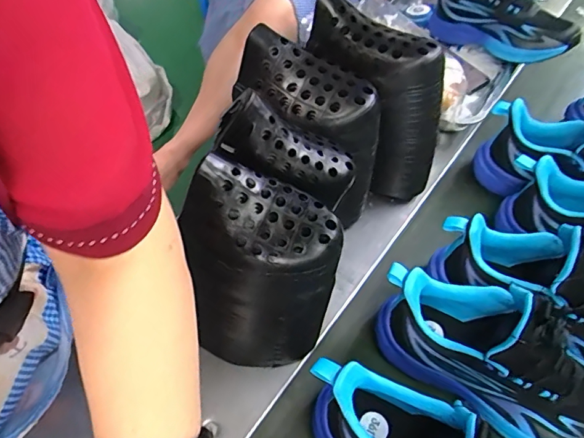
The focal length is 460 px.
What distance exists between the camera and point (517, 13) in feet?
2.186

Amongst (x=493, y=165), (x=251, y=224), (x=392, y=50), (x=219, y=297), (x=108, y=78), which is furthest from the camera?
(x=493, y=165)

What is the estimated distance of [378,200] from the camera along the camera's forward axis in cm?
60.7

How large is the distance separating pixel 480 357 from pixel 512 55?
1.659 feet

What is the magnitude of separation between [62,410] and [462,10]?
75.9 centimetres

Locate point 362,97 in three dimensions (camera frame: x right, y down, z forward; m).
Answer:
(0.069, -0.118, 0.444)

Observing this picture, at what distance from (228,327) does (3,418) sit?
187 millimetres

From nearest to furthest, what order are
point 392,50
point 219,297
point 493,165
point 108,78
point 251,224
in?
point 108,78 → point 251,224 → point 219,297 → point 392,50 → point 493,165

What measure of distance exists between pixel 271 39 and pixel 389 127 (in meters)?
0.154

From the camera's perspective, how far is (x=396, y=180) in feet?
1.832

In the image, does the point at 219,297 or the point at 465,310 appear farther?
the point at 465,310

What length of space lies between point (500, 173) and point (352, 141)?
267 millimetres

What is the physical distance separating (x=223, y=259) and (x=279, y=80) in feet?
0.677

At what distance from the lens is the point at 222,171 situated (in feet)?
1.157

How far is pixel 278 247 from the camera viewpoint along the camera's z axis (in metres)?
0.353

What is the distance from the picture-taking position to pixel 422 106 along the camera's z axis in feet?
1.571

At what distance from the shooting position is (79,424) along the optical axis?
1.417 feet

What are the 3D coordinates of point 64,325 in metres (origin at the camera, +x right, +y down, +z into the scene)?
(-0.192, 0.090, 0.385)

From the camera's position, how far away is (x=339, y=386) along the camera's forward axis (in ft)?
1.219

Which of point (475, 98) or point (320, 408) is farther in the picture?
point (475, 98)

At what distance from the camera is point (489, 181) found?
0.626 metres

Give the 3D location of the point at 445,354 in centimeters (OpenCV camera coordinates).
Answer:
(14.2, 12.6, 42.5)

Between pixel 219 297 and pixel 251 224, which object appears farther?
pixel 219 297
